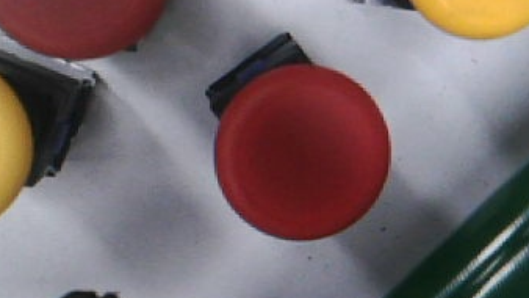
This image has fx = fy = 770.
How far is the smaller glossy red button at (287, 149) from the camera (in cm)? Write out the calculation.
True size ≈ 3.9 cm
Opposite edges: (223, 197), (367, 91)
Apparent size = √((367 − 223)² + (197 − 91)²) = 179 px
Depth = focal length × true size ÷ apparent size = 770 × 3.9 ÷ 179 = 16.8 cm
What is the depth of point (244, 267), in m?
0.244
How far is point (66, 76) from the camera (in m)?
0.203
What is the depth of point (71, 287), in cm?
23.7
